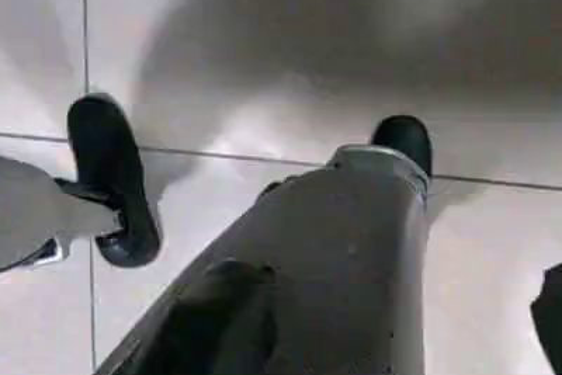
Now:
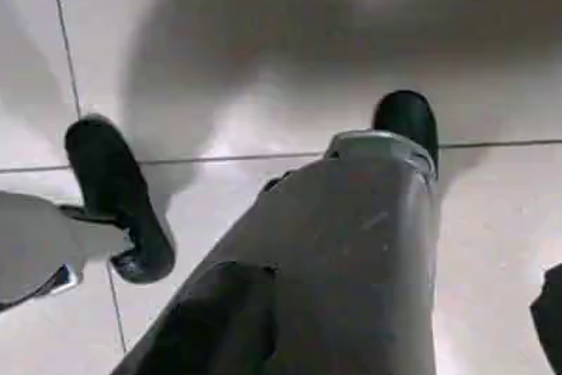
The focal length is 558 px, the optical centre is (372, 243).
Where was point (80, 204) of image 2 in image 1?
[73, 179]
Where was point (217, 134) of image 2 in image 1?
[220, 131]
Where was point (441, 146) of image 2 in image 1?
[434, 176]
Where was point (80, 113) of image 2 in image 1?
[88, 89]
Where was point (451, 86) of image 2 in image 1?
[456, 120]
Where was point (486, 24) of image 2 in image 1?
[497, 66]
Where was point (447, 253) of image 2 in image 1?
[428, 281]
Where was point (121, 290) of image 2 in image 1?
[102, 271]
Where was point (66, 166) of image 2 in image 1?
[64, 139]
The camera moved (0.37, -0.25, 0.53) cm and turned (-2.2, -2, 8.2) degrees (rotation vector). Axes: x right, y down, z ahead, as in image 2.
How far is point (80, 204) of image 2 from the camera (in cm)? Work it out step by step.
In image 1: (73, 179)
Lens distortion: small
With the camera's turn undone = (73, 179) rotated by (2.2, 2, -8.2) degrees = (89, 200)
Parallax in x = 89 - 80 = 9 px, too small to triangulate
Depth ≈ 41.9 cm
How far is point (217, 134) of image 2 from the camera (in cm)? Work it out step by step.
In image 1: (220, 131)
Lens distortion: small
With the camera's turn undone = (220, 131) rotated by (2.2, 2, -8.2) degrees = (224, 131)
Parallax in x = 224 - 217 = 7 px, too small to triangulate
Depth ≈ 39.2 cm
